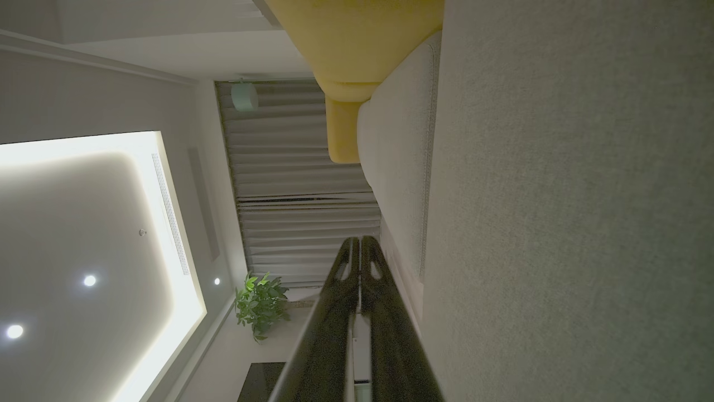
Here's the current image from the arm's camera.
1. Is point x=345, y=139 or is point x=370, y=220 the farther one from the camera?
point x=370, y=220
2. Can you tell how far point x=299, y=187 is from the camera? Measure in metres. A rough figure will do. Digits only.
3.8
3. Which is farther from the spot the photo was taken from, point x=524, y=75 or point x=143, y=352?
point x=143, y=352
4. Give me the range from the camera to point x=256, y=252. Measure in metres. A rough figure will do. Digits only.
4.1
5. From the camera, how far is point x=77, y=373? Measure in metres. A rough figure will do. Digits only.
1.9
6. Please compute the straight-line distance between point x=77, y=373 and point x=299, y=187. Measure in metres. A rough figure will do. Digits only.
2.7
